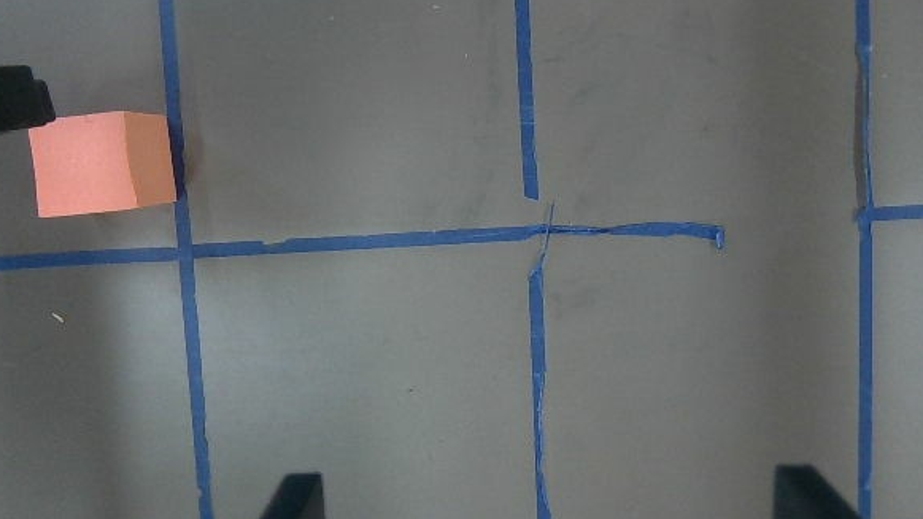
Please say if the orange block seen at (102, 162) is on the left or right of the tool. left
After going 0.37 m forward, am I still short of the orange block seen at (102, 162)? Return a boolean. false
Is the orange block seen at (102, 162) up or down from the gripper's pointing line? up
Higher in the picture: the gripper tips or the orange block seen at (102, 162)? the orange block seen at (102, 162)
